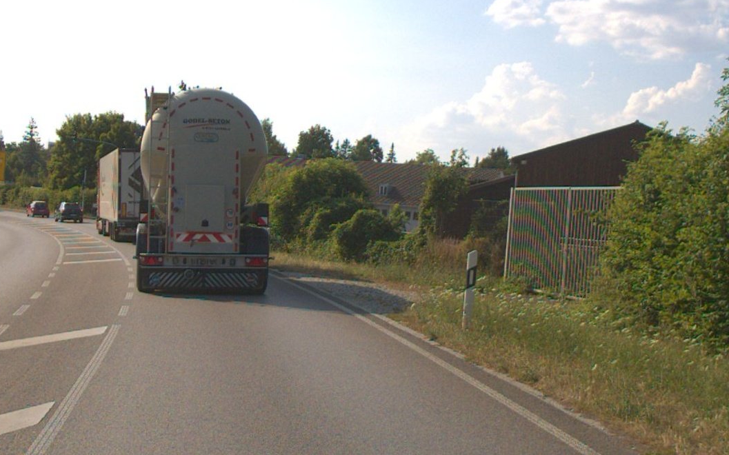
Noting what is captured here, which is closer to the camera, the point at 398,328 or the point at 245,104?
the point at 398,328

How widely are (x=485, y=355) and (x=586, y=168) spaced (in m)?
50.8

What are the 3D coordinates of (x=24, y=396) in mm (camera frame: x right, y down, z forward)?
(-2839, 1342, 9133)

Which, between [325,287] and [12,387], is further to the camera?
[325,287]

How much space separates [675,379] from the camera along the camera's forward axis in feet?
32.2

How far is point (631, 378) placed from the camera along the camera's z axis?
1005cm

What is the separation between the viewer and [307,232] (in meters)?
40.6

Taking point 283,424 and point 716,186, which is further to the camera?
point 716,186

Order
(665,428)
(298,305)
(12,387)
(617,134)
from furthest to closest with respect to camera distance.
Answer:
(617,134)
(298,305)
(12,387)
(665,428)

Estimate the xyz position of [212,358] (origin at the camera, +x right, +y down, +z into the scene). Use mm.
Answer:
(-1609, 1322, 11731)

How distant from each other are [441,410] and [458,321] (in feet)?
20.3

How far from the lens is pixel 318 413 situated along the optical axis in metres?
8.60

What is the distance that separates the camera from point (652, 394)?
9007 mm

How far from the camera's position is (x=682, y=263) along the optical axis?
45.1 feet

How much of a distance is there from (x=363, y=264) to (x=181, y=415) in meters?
26.9

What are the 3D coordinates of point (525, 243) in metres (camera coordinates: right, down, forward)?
(3.97, 0.36, 28.16)

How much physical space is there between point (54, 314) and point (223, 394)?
25.1 ft

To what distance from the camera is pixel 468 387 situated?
10.2m

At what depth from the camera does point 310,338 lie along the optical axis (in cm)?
1388

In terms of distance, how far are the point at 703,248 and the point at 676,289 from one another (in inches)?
31.7

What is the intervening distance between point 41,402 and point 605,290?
10.7 m

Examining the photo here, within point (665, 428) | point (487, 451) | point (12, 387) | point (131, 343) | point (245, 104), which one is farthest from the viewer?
point (245, 104)

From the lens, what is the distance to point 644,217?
649 inches
